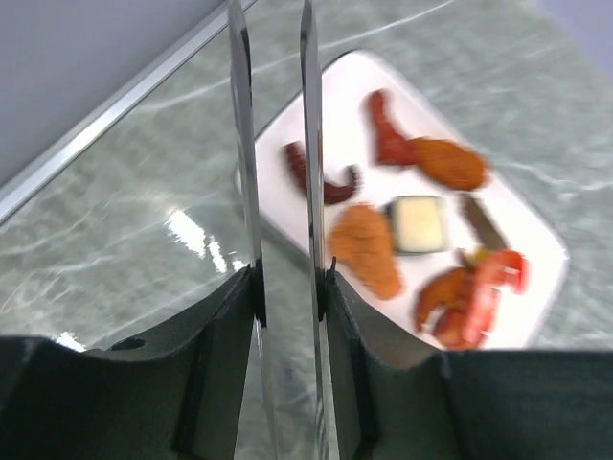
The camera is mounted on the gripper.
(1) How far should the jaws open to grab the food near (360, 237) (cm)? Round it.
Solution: 4 cm wide.
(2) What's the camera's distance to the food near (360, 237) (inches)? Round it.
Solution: Maybe 10 in.
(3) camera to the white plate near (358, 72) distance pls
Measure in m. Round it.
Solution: Estimated at 0.28 m.
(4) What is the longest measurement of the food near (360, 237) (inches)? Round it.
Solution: Roughly 2 in at its longest.
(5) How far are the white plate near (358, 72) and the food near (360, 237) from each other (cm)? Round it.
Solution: Estimated: 13 cm.
